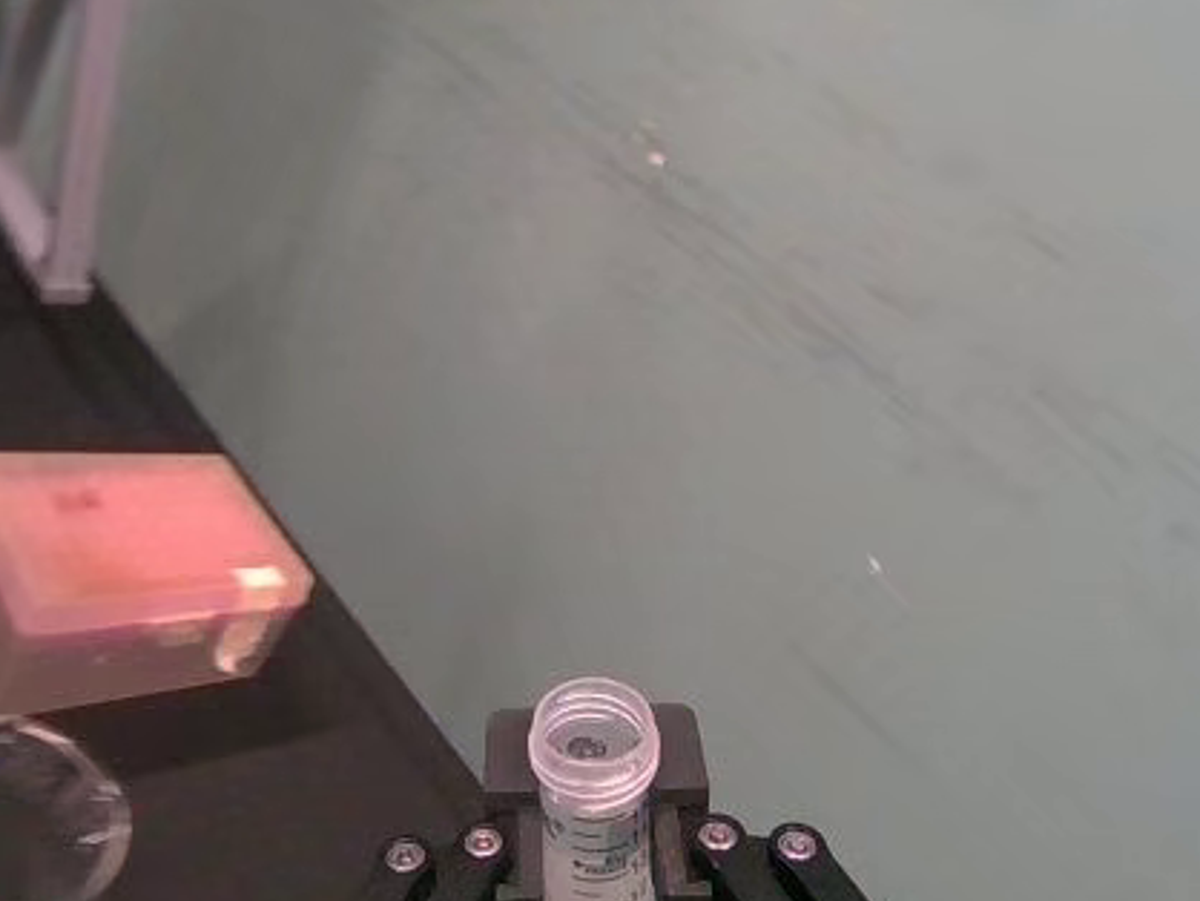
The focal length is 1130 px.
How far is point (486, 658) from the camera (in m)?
0.93
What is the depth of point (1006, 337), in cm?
68.6
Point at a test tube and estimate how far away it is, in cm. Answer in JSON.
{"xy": [592, 744], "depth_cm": 14.6}
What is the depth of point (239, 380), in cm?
115.1
